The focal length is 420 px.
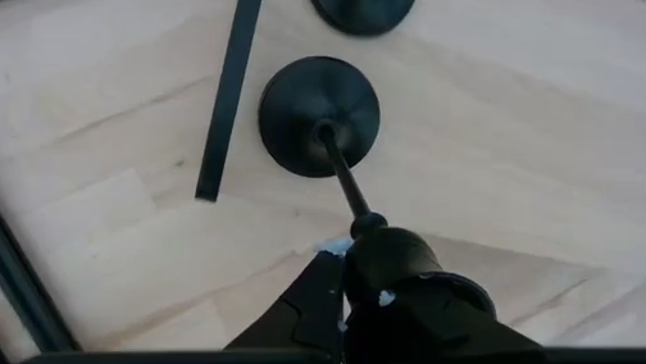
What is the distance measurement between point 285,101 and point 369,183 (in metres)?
0.083

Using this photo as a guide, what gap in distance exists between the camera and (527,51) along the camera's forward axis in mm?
279

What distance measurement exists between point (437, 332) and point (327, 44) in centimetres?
20.9

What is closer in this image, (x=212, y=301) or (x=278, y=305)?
(x=278, y=305)

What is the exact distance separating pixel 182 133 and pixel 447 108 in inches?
8.94

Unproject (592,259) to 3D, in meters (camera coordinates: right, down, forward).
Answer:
(0.201, 0.058, 0.313)

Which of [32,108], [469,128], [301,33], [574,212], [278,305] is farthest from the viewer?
[32,108]

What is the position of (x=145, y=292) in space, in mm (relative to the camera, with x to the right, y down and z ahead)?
(-162, 101, 370)

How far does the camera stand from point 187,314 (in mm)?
382

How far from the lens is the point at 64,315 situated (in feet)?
1.162

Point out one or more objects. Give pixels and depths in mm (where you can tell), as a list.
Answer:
- small cup (401, 259): 91 mm
- stem (351, 190)

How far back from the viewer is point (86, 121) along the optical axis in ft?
1.133

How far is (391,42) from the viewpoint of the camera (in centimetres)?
25.3

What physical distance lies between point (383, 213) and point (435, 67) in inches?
3.83

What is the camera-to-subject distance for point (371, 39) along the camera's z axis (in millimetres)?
249

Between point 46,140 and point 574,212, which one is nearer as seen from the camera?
point 574,212

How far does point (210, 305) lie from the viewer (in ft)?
1.267

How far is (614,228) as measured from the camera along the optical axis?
1.032 ft
